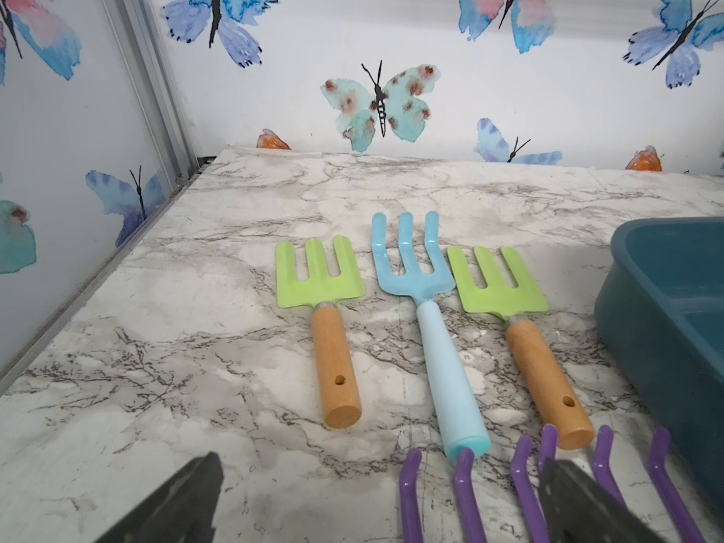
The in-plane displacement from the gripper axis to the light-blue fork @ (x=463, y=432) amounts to 44 mm right and 60 mm down.
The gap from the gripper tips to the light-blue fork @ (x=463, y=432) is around 98 mm.
